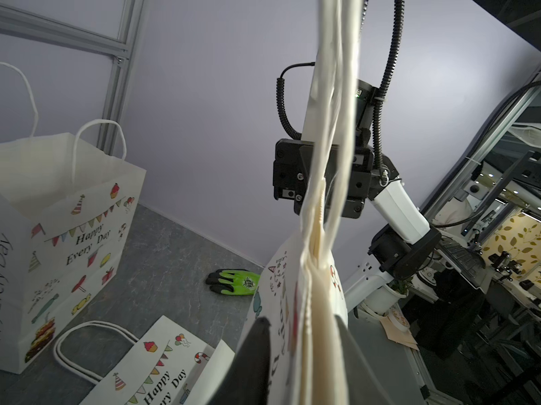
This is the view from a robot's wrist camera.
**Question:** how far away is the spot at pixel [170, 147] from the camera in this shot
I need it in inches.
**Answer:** 29.7 in.

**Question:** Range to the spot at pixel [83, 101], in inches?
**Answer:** 25.6 in.

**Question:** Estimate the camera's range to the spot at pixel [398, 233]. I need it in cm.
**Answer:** 42.0 cm.

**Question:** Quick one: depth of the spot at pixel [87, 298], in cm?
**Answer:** 48.7 cm.

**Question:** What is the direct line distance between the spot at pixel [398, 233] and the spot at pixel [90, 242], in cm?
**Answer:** 54.1 cm.

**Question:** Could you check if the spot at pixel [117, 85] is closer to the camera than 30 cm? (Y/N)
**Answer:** N.

